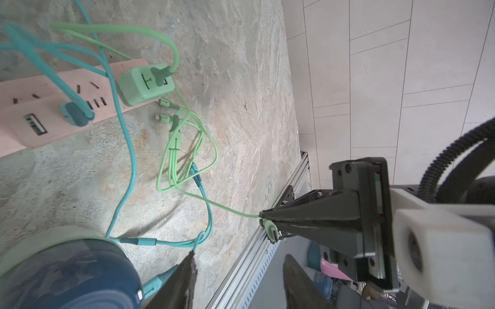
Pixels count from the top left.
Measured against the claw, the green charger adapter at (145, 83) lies left.
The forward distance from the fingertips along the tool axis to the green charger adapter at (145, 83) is 4.3 inches.
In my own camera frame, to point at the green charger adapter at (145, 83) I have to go up.
